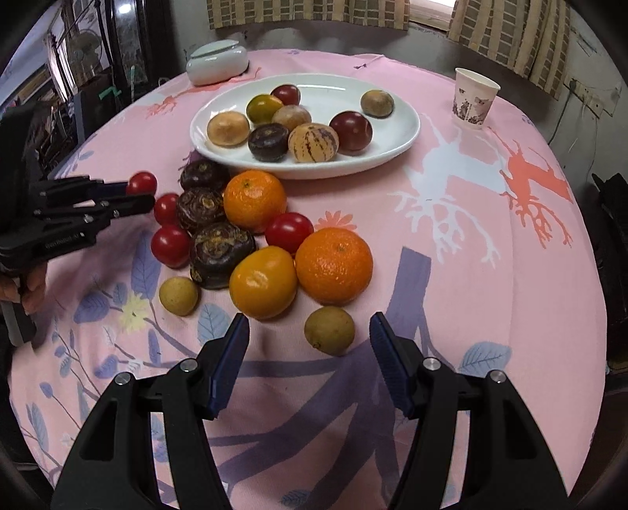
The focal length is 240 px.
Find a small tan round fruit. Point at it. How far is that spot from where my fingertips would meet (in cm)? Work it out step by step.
Where the fingertips would meet: at (313, 322), depth ≈ 12.9 cm
Small tan round fruit: at (330, 328), depth ≈ 11.8 cm
Ahead = object depth - fingertip depth = 11.8 - 12.9 = -1.1 cm
Right of the fingertips ≈ 0.9 cm
Down from the fingertips ≈ 0.0 cm
Total distance = √(ahead² + right² + down²) = √((-1.1)² + 0.9² + 0.0²) = 1.4 cm
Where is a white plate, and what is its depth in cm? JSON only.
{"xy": [325, 94], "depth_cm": 28.9}
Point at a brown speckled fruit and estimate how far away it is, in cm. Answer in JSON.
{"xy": [313, 142], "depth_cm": 17.4}
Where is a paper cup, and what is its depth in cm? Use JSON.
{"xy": [476, 92], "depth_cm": 21.4}
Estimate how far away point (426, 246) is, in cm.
16.6
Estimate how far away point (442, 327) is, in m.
0.135
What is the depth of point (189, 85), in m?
0.400
